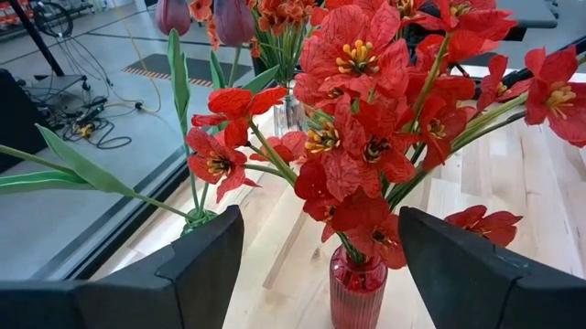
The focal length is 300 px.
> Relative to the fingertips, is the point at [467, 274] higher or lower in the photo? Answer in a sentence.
The point at [467, 274] is lower in the photo.
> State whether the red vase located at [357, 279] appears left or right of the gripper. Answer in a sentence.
Horizontally, the red vase located at [357, 279] is offset from the gripper to the right.
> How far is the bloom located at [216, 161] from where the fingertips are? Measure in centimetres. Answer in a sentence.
The straight-line distance between the gripper tips and the bloom located at [216, 161] is 4.8 cm.
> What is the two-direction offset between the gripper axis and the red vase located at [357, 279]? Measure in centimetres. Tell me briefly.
Go 4.2 cm right and 12.0 cm down.
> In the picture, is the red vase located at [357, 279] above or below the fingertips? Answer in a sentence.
The red vase located at [357, 279] appears below the fingertips in the picture.
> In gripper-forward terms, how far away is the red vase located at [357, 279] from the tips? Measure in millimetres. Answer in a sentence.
The fingertips would come level with the red vase located at [357, 279] after a forward move of 108 mm.
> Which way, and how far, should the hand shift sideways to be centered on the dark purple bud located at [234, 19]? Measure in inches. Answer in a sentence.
Relative to the jaws, the side-to-side position of the dark purple bud located at [234, 19] is 2.5 in left.
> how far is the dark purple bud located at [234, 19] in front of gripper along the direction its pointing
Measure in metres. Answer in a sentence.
Depth-wise, along the approach, the dark purple bud located at [234, 19] lies in front of the fingers by 0.185 m.
